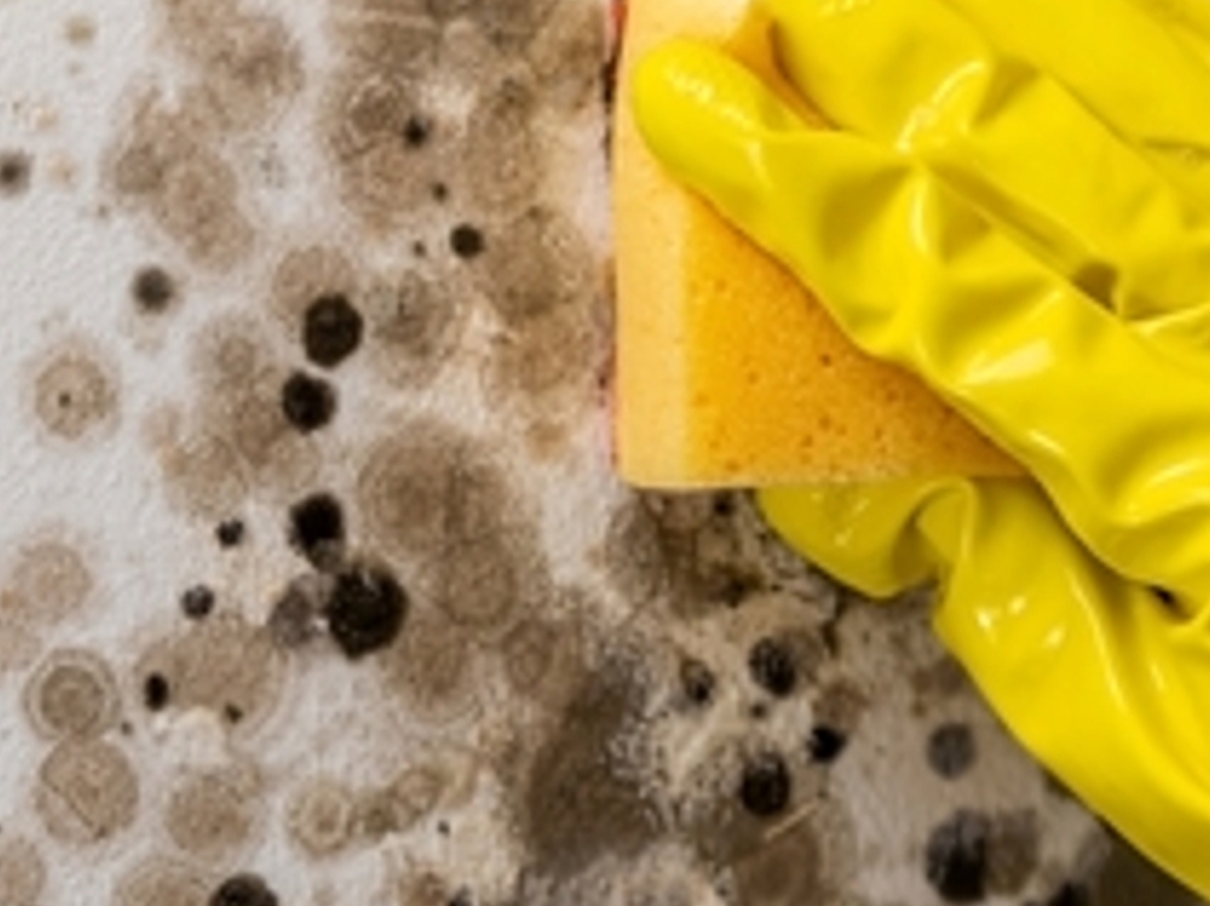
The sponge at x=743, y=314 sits 50.9 cm from the camera.
